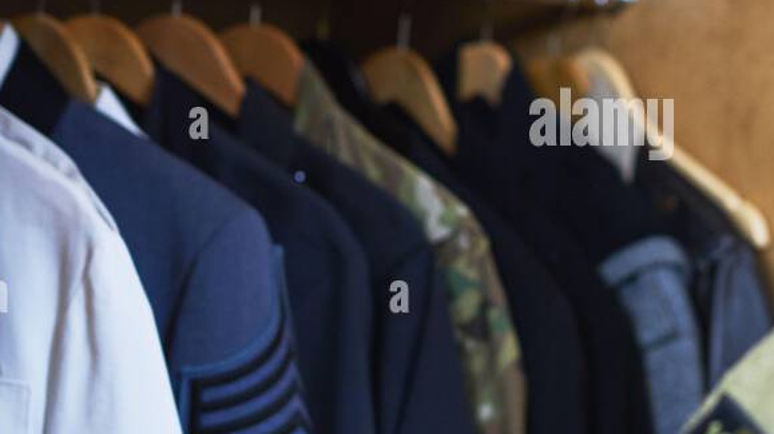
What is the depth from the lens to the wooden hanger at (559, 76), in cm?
204.9
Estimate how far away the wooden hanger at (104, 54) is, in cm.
171.5
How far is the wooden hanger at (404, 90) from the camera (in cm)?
193.5
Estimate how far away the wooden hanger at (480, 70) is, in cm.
199.9
